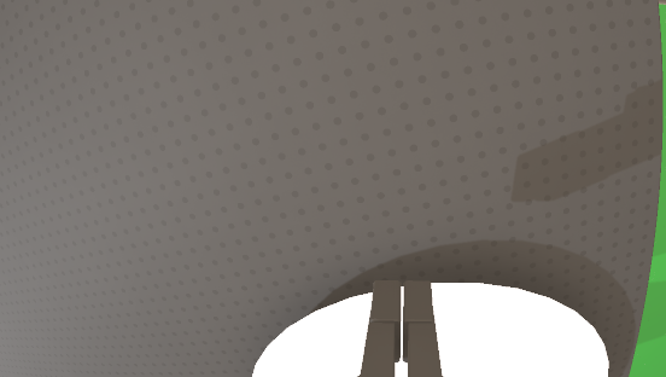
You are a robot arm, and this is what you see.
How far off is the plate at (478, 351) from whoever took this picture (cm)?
24 centimeters.
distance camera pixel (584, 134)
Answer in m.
0.17 meters.
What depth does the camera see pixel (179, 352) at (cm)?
28 centimeters.
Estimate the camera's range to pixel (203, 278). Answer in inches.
9 inches.
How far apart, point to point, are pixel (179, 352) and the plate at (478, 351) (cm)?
20 centimeters.
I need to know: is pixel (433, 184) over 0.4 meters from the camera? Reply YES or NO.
NO.
